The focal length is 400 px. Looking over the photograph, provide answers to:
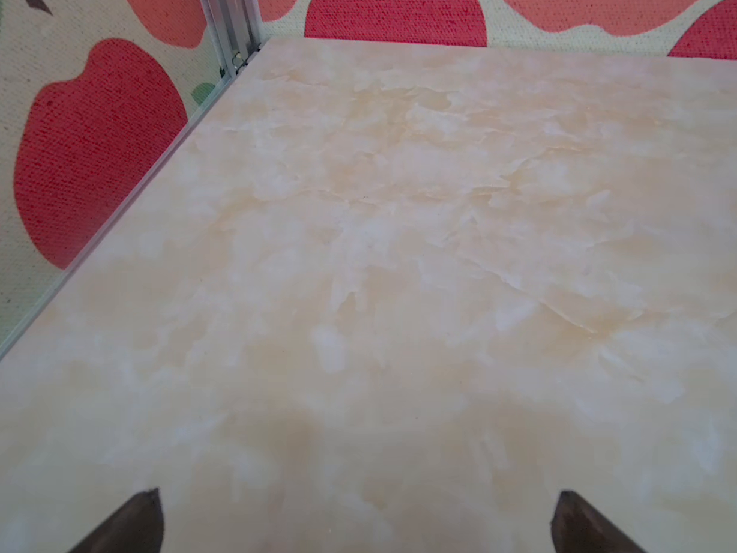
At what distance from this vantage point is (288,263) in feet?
0.724

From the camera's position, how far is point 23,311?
26.0 cm

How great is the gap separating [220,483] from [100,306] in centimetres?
11.6

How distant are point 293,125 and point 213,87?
0.607 ft

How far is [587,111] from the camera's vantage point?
291 millimetres

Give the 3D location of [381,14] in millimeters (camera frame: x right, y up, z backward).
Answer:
(11, 238, -394)

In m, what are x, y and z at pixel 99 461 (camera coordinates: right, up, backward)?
(-0.111, -0.071, -0.161)

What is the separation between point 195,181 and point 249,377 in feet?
0.482

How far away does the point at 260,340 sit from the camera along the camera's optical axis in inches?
7.57

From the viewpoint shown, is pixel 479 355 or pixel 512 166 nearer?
pixel 479 355

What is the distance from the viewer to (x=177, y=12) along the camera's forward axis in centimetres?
36.1

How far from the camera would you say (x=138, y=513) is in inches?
3.32

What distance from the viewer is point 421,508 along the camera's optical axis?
14.8 cm

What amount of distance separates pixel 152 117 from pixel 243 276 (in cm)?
22.3

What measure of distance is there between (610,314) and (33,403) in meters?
0.268

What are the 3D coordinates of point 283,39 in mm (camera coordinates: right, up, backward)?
(-83, 213, -387)

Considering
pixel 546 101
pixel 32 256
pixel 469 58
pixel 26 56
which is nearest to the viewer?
pixel 26 56

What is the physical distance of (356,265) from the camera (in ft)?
0.714

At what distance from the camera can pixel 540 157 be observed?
264 mm

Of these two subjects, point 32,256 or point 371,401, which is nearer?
point 371,401

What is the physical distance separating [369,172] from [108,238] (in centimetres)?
16.4

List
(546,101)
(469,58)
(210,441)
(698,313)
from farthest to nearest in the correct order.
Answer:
(469,58), (546,101), (698,313), (210,441)

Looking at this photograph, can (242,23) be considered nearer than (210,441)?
No
